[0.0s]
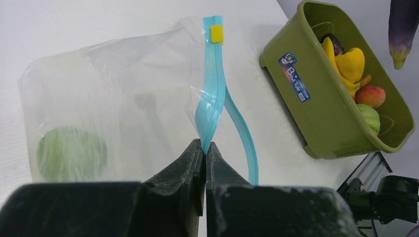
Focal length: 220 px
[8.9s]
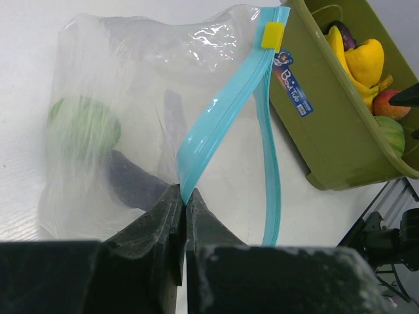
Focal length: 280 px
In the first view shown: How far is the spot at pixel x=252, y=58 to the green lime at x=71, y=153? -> Somewhere around 0.427 meters.
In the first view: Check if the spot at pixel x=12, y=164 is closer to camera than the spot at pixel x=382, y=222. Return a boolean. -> true
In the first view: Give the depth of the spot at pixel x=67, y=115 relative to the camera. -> Roughly 0.324 meters.
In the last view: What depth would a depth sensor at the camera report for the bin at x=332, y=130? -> Roughly 0.421 meters.
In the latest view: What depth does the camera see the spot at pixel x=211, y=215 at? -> Maybe 0.102 meters.
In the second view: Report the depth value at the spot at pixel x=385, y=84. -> About 0.532 meters from the camera.
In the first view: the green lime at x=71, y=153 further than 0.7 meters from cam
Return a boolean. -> false
